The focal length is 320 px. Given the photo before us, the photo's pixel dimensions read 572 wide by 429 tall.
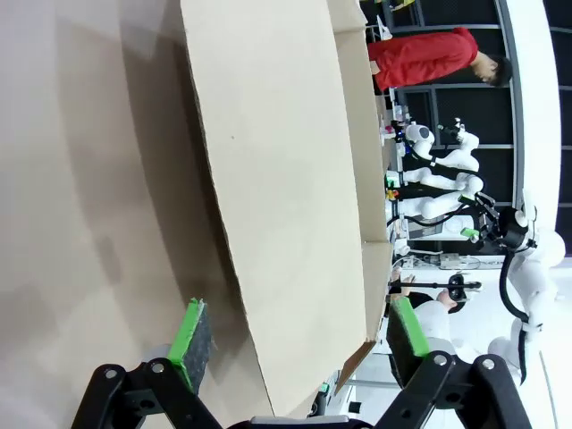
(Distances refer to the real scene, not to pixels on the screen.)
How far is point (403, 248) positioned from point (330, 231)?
2740 mm

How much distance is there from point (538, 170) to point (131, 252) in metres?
4.748

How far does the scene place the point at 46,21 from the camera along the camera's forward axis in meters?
0.110

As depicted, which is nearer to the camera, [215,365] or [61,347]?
[61,347]

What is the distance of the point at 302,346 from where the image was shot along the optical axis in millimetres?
229

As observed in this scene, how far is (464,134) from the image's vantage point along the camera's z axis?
1954 millimetres

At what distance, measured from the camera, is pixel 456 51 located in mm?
1355

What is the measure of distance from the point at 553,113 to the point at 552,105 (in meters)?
0.107

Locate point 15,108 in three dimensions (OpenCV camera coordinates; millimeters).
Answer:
(-124, -51, 105)

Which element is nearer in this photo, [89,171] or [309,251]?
[89,171]

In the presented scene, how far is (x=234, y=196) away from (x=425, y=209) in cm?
187.6

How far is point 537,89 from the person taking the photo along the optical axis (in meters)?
2.964

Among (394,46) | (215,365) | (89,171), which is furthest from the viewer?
(394,46)

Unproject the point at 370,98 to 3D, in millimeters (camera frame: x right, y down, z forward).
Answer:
(127, -181, 453)

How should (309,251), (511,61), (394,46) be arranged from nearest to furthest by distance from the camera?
(309,251), (394,46), (511,61)

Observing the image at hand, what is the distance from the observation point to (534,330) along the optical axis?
24.72 inches

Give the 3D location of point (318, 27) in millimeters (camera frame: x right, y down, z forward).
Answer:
(24, -139, 205)

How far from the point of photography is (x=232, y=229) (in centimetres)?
17.4

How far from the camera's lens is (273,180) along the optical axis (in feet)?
0.630

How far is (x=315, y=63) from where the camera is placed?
20.7 centimetres

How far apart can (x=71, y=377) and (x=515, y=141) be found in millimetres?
4670

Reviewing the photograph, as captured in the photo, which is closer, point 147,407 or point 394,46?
point 147,407

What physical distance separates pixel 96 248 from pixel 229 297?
13.5 cm
